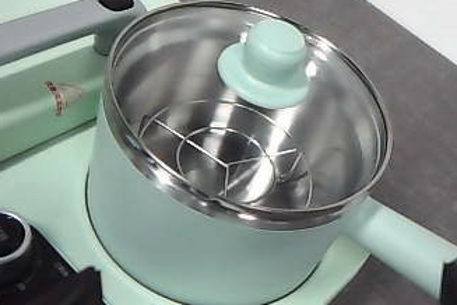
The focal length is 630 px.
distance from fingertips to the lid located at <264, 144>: 27.6 centimeters
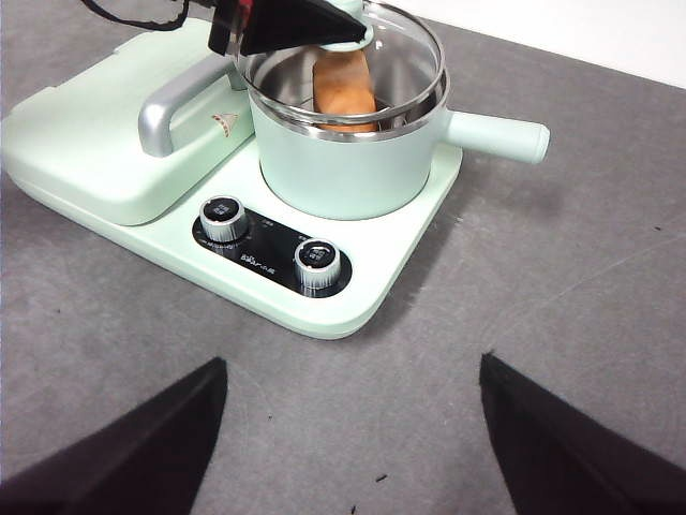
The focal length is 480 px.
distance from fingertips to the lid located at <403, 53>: 34.9 centimeters
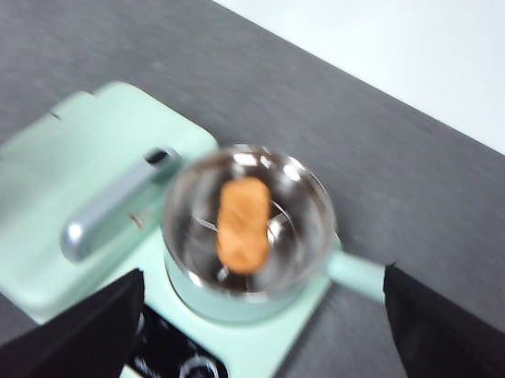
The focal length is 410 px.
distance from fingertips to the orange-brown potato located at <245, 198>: 25.7 centimeters
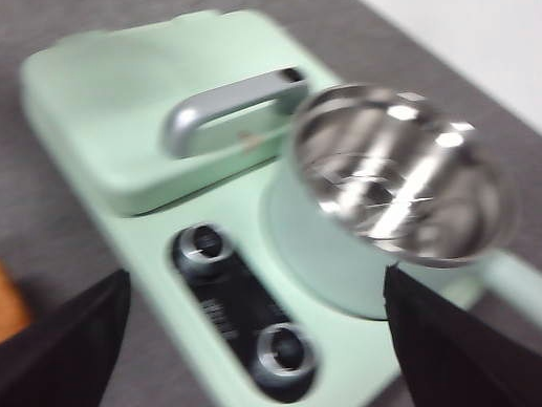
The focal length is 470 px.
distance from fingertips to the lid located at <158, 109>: 27.2 centimeters
